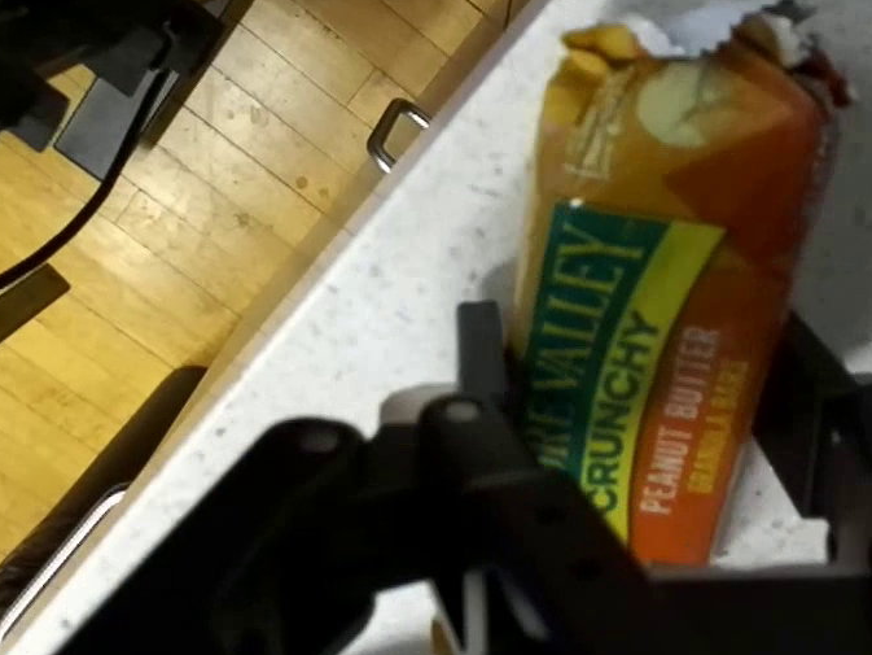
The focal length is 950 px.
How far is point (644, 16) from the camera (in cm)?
15.1
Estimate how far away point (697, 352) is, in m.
0.14
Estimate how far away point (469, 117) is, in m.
0.16
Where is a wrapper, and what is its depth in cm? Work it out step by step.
Location: (691, 100)
Opposite edges: (529, 226), (787, 302)
Apparent span = sqrt((787 - 529)^2 + (302 - 226)^2) = 269 px
Physical span: about 4.0 cm
Distance from the camera = focal length * physical span / apparent span = 950 * 4.0 / 269 = 14.1 cm
